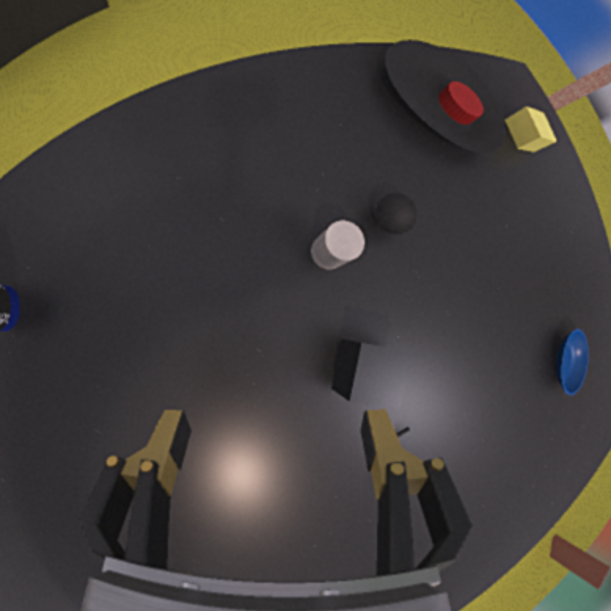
[request] Would you say the cap at 460,102 lies more than 63 cm from where the camera is? Return JSON.
[reply] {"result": false}
[request] distance camera the spot at pixel 21,129
Report lengths in centimetres. A rough figure will do. Return JSON.
[reply] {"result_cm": 84}
[request] How much further from the camera does the plate at 426,85 appear to be than the cylinder at 338,245? Report lengths in centimetres. A rough figure will do. Return JSON.
[reply] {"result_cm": 8}
[request] How do the bowl at 572,362 and the spot at pixel 344,195 compare, which is closer to the camera? Return JSON.
[reply] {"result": "spot at pixel 344,195"}
[request] Is it the case that the spot at pixel 355,489 is closer to the camera than the block at 530,129? Return JSON.
[reply] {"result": true}
